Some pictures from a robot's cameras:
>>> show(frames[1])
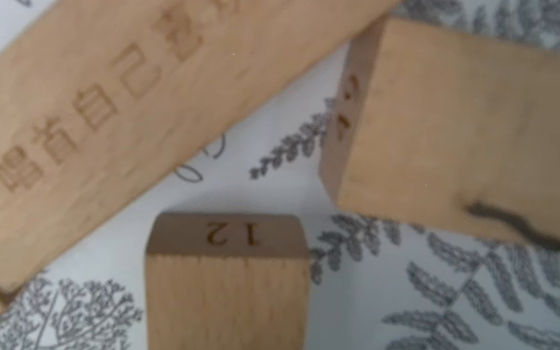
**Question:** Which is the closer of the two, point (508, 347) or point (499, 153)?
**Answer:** point (499, 153)

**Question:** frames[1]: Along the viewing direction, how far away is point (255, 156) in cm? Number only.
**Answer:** 7.9

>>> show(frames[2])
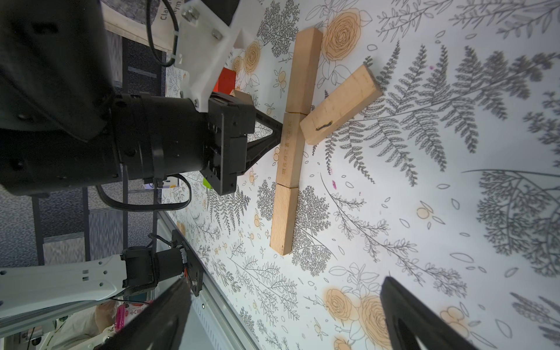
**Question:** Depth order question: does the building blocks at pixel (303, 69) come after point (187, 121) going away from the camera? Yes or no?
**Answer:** yes

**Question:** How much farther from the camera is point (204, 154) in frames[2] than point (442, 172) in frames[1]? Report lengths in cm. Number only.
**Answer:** 9.0

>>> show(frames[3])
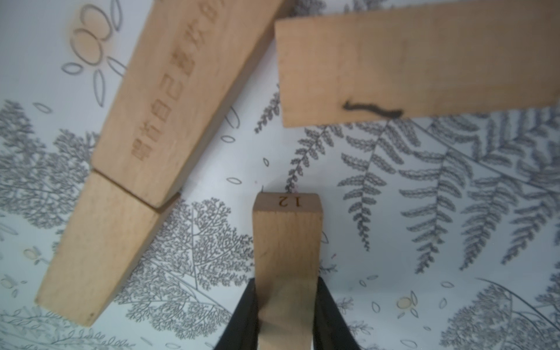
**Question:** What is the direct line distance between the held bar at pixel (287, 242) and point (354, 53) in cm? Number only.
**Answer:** 5.8

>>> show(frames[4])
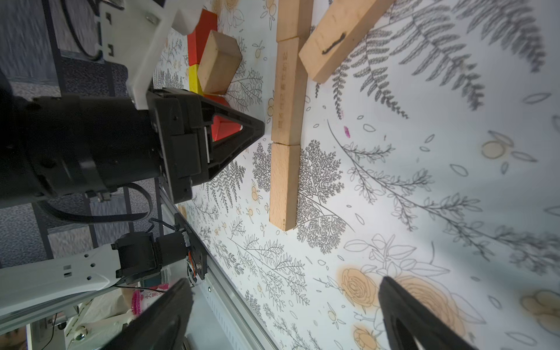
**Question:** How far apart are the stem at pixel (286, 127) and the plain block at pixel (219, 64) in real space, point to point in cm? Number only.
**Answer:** 12.2

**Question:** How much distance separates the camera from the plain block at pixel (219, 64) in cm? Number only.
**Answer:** 22.0

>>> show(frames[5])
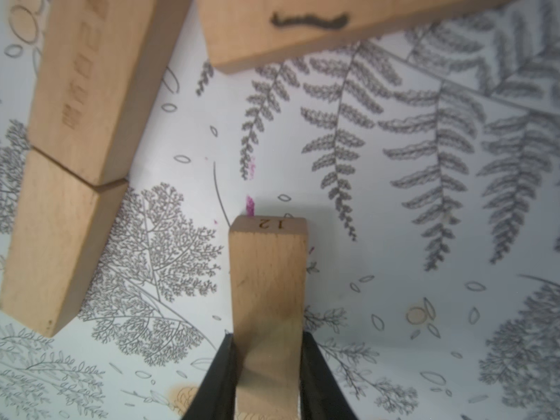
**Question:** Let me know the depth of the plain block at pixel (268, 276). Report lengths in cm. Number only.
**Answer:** 7.6

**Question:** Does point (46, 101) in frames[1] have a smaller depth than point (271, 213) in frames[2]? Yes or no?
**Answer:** yes

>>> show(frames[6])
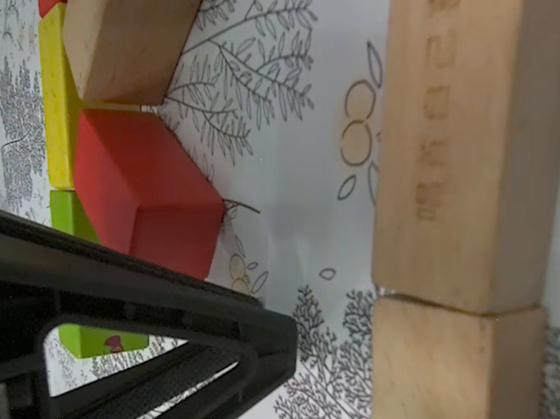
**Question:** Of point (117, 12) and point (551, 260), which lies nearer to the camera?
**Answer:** point (551, 260)

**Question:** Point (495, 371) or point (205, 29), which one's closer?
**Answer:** point (495, 371)

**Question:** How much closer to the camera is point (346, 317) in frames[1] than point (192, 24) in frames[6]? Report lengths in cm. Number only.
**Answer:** 9.3

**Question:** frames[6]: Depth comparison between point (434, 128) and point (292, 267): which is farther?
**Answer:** point (292, 267)

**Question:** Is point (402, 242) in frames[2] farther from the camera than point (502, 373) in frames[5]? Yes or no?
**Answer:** yes

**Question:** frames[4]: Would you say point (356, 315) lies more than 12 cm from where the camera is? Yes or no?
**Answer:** yes

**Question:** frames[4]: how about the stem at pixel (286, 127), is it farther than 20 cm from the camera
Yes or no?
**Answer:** no

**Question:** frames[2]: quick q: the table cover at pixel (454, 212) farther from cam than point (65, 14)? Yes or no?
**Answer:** yes

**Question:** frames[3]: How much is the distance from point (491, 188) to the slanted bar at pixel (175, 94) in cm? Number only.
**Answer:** 11.9

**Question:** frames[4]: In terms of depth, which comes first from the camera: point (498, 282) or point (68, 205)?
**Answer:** point (498, 282)

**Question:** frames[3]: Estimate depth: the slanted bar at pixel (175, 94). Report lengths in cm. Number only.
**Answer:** 5.5

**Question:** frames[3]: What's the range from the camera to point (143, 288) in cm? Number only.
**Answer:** 10.1

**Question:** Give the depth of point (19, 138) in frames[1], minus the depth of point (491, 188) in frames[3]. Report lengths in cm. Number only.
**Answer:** -2.0

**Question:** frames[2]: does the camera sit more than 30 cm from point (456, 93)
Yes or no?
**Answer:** no

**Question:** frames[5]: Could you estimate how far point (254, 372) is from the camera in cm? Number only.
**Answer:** 7.2

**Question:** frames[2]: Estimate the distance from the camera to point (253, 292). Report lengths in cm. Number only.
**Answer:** 29.7

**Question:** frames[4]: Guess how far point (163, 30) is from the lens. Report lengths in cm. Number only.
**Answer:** 12.4

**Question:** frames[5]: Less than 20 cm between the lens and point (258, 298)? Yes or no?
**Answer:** yes

